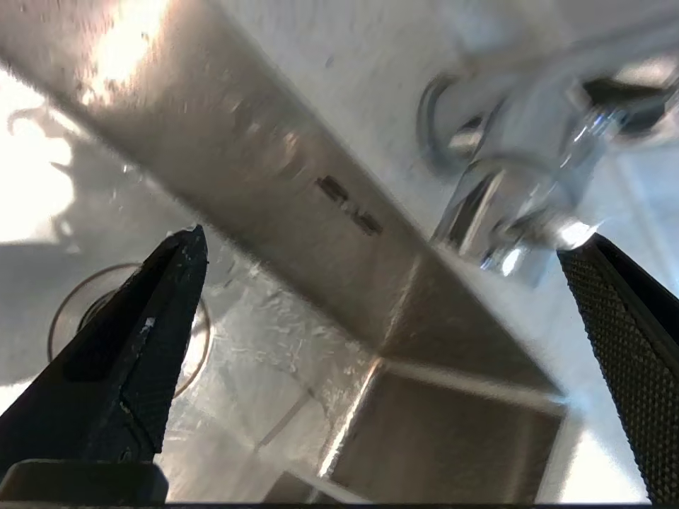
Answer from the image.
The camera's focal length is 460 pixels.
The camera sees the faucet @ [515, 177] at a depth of 159 millimeters.
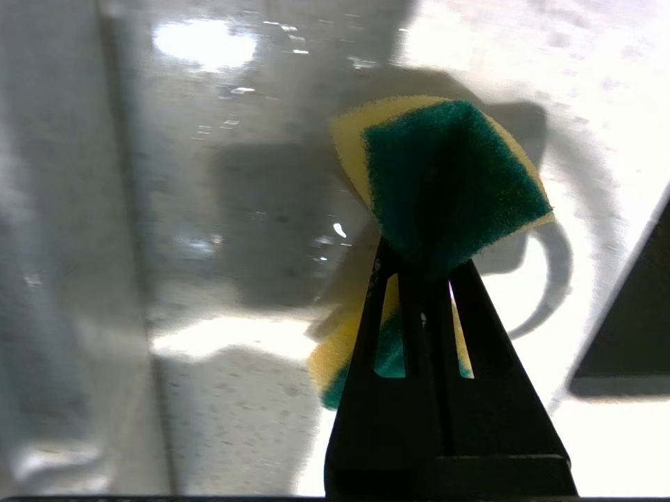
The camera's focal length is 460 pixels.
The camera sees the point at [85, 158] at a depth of 100 millimeters.
